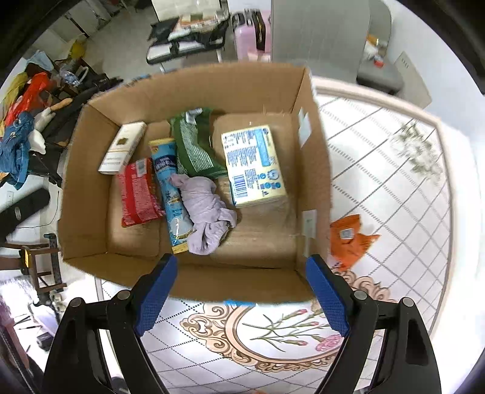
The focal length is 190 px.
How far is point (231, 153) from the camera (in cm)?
21.5
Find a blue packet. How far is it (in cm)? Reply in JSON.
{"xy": [171, 188], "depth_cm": 24.0}
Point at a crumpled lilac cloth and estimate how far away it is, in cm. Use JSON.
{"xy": [206, 209], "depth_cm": 22.4}
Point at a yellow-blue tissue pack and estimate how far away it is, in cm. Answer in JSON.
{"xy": [253, 165], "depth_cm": 20.9}
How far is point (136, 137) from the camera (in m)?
0.26
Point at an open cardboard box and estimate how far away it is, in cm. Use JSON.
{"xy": [91, 212], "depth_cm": 23.1}
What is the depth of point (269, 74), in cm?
18.2
